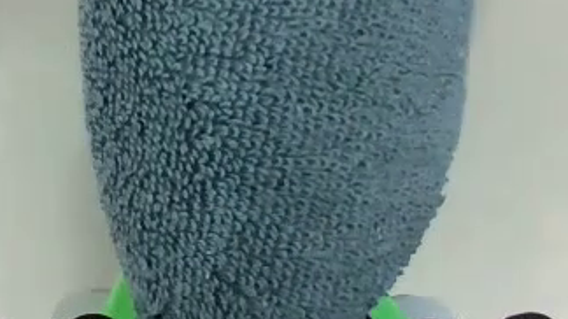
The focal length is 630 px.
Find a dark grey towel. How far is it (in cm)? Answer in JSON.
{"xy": [277, 106], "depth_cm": 9.2}
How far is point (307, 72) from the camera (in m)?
0.09
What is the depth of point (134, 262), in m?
0.10
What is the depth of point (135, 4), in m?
0.09
